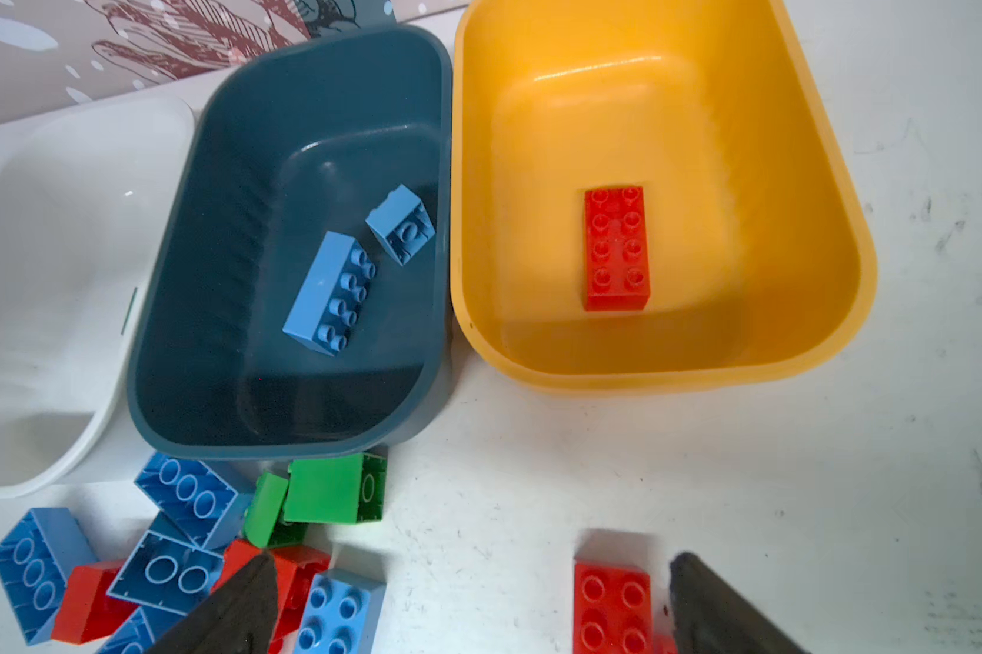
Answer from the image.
> Which would take less wrapping paper to cover completely, the dark teal container at [325, 126] or the small blue brick at [332, 292]?
The small blue brick
> If the small blue brick at [332, 292] were tagged 'small' and the dark teal container at [325, 126] tagged 'large', would the tags be wrong?
No
> If the small blue brick at [332, 292] were dragged vertically to the bottom of the photo, would the bottom-right quarter contain it?
No
